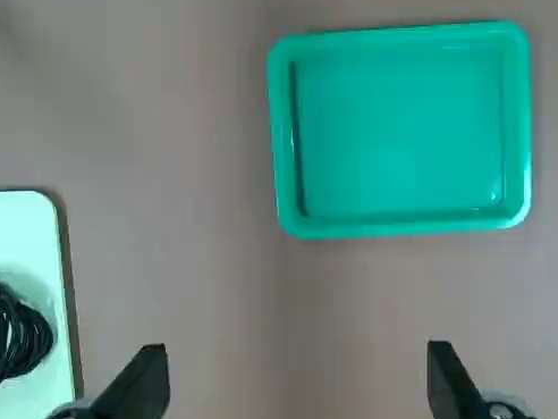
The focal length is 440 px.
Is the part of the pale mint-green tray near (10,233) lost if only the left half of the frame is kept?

No.

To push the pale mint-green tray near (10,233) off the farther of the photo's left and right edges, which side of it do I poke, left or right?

Left.

